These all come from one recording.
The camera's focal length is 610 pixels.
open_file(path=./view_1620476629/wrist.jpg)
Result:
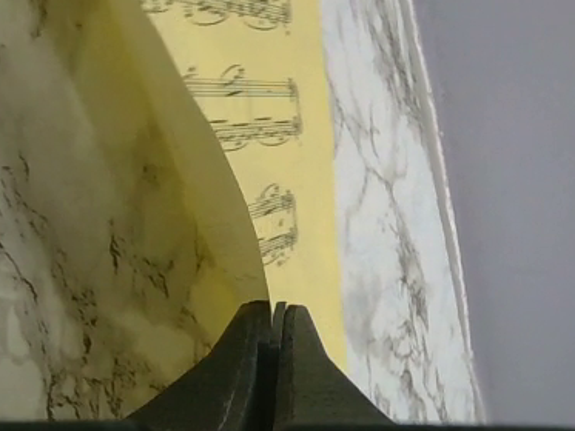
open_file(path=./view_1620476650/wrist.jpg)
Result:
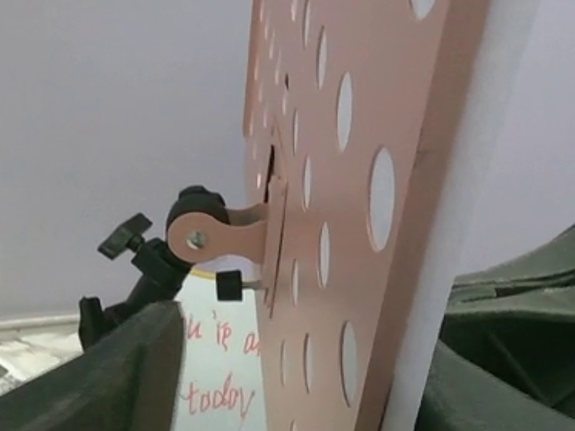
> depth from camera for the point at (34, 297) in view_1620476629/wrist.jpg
Relative to the camera, the point at (34, 297) in view_1620476629/wrist.jpg sits at a depth of 0.164 meters.
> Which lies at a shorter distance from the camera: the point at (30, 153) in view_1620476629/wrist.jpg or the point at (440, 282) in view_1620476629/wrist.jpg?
When the point at (30, 153) in view_1620476629/wrist.jpg and the point at (440, 282) in view_1620476629/wrist.jpg are compared by distance to the camera, the closer is the point at (30, 153) in view_1620476629/wrist.jpg.
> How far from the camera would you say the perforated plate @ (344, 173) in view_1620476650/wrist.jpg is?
The picture puts the perforated plate @ (344, 173) in view_1620476650/wrist.jpg at a depth of 0.121 meters.
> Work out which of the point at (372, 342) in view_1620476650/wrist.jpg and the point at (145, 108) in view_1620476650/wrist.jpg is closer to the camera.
Checking the point at (372, 342) in view_1620476650/wrist.jpg against the point at (145, 108) in view_1620476650/wrist.jpg, the one with less depth is the point at (372, 342) in view_1620476650/wrist.jpg.
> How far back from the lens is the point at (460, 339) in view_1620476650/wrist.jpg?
Relative to the camera, the point at (460, 339) in view_1620476650/wrist.jpg sits at a depth of 0.206 meters.
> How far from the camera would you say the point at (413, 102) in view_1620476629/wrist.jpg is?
The distance from the camera to the point at (413, 102) in view_1620476629/wrist.jpg is 0.422 meters.
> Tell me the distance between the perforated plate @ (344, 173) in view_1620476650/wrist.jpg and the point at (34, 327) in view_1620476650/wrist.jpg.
Measured point to point, the perforated plate @ (344, 173) in view_1620476650/wrist.jpg and the point at (34, 327) in view_1620476650/wrist.jpg are 0.878 meters apart.
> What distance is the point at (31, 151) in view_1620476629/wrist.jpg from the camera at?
The distance from the camera to the point at (31, 151) in view_1620476629/wrist.jpg is 0.164 meters.
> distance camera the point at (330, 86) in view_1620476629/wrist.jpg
Along the camera's viewing axis, the point at (330, 86) in view_1620476629/wrist.jpg is 0.313 meters out.
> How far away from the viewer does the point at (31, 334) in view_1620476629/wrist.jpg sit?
The picture puts the point at (31, 334) in view_1620476629/wrist.jpg at a depth of 0.162 meters.
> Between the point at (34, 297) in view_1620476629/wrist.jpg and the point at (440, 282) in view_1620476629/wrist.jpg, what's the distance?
The distance of the point at (34, 297) in view_1620476629/wrist.jpg from the point at (440, 282) in view_1620476629/wrist.jpg is about 0.368 meters.
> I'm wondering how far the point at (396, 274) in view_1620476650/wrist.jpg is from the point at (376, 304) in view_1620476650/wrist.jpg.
Measured in 3D, the distance from the point at (376, 304) in view_1620476650/wrist.jpg to the point at (396, 274) in view_1620476650/wrist.jpg is 0.007 meters.
